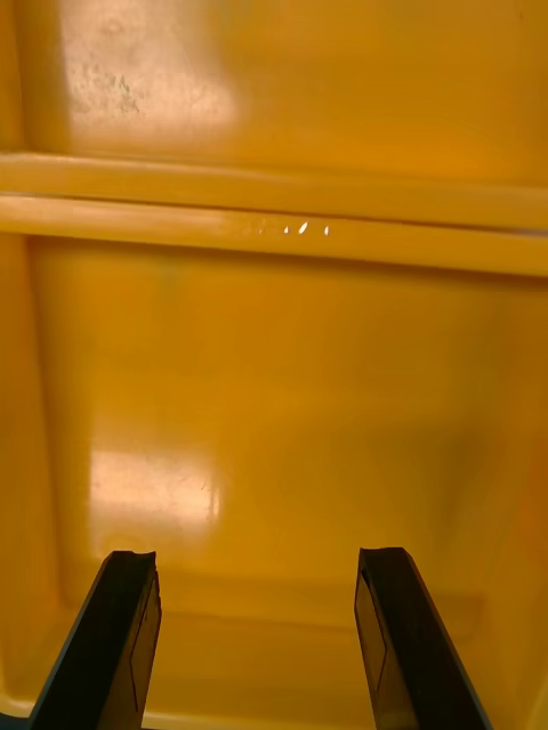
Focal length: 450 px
How far into the scene is pixel [510, 513], counting from the camera? I need it in metres. Tell me briefly. Answer: I'd estimate 0.284 m.
what's the real distance the bare bin floor at [275, 398] to pixel [145, 432]
I need it in metres. Tell me briefly. Answer: approx 0.085 m
Okay, pixel [388, 80] versus the bare bin floor at [275, 398]: which one's closer to the camera? Tell me briefly. Answer: Pixel [388, 80].
Give me the depth of pixel [145, 432]. I need it in metres. Tell me briefly. Answer: Roughly 0.280 m.
the camera and pixel [41, 671] more than 0.1 m apart? (Y/N) Answer: Y
